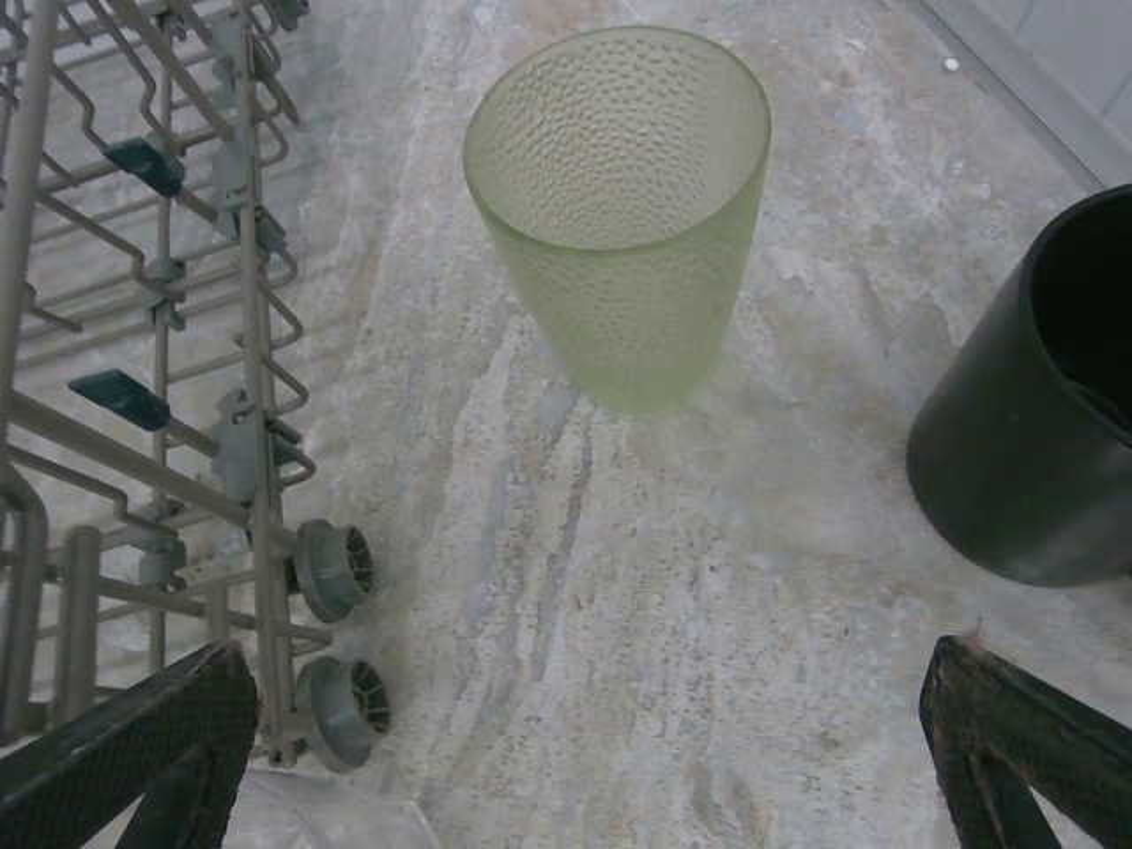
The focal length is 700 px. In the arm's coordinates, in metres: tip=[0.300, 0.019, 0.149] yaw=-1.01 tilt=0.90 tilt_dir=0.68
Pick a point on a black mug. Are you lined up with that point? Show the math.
Black mug: at (1033, 425)
Going straight down, the gripper lands at: (653, 720)
Gap right in the picture ≈ 0.097 m
Gap up in the picture ≈ 0.060 m
Picture right, in the arm's axes = (cos(yaw), sin(yaw)) = (cos(-1.01), sin(-1.01)) = (0.532, -0.847)
Picture up, in the arm's axes = (-sin(yaw), cos(yaw)) = (0.847, 0.532)
Move = gap right × picture right + gap up × picture up = 0.097 × (0.532, -0.847) + 0.060 × (0.847, 0.532) = (0.102, -0.050) m
Goal = tip + move = (0.300, 0.019) + (0.102, -0.050) = (0.402, -0.031) m
Distance to move = √(0.102² + (-0.050)²) = 0.114 m
Lined up (within 0.02 m)? 0.114 ≥ 0.02, so no
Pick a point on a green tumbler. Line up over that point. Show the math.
Green tumbler: at (621, 213)
Going straight down, the gripper lands at: (653, 720)
Gap right in the picture ≈ 0.000 m
Gap up in the picture ≈ 0.158 m
Picture right, in the arm's axes = (cos(yaw), sin(yaw)) = (cos(-1.01), sin(-1.01)) = (0.532, -0.847)
Picture up, in the arm's axes = (-sin(yaw), cos(yaw)) = (0.847, 0.532)
Move = gap right × picture right + gap up × picture up = 0.000 × (0.532, -0.847) + 0.158 × (0.847, 0.532) = (0.134, 0.084) m
Goal = tip + move = (0.300, 0.019) + (0.134, 0.084) = (0.434, 0.103) m
Distance to move = √(0.134² + 0.084²) = 0.158 m
Lined up before the move (within 0.02 m)? 0.158 ≥ 0.02, so no
